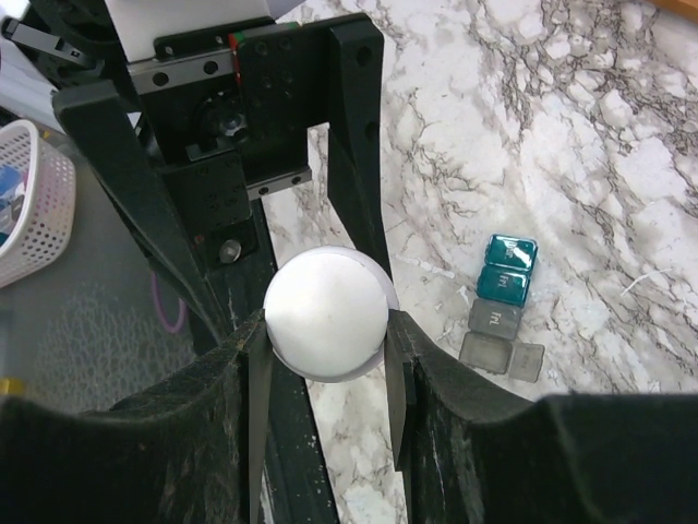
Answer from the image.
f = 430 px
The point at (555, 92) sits 16.2 inches from the camera.
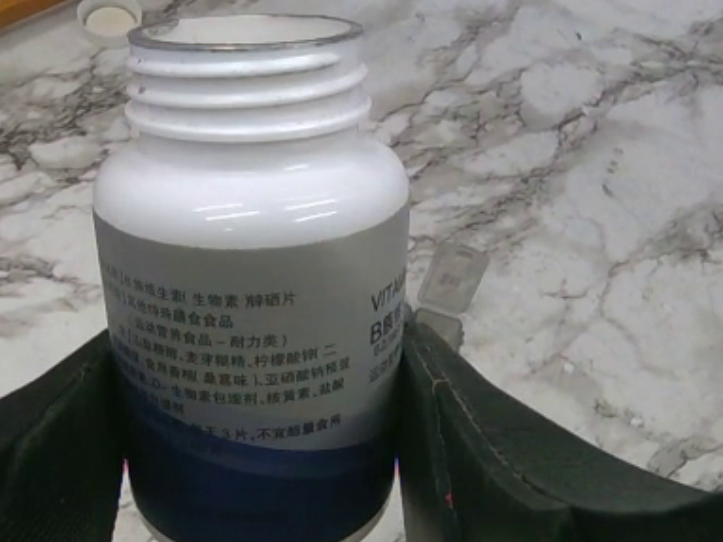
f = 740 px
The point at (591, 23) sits 22.2 inches from the camera.
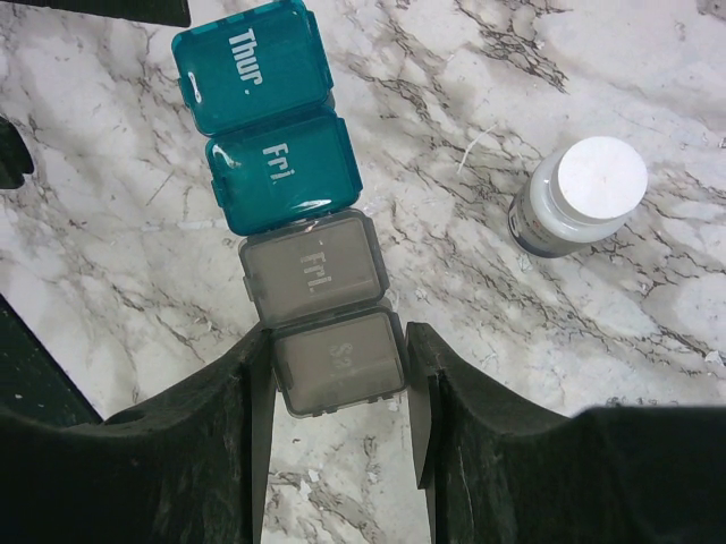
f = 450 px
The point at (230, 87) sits 4.7 inches from the camera.
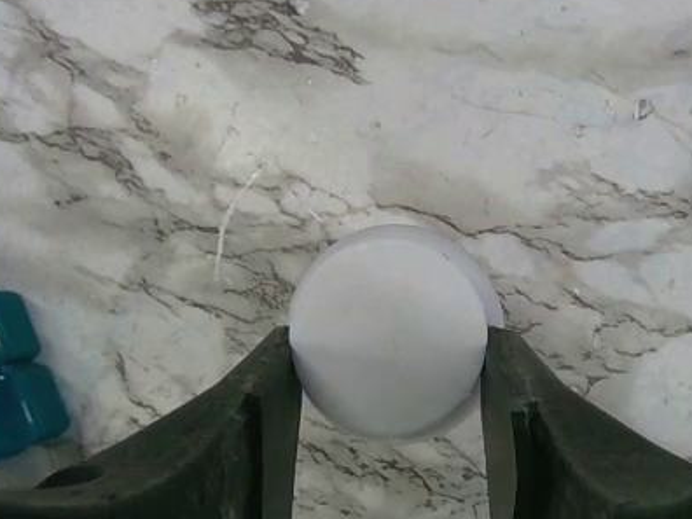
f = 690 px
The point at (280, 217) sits 10.0 inches from the camera.
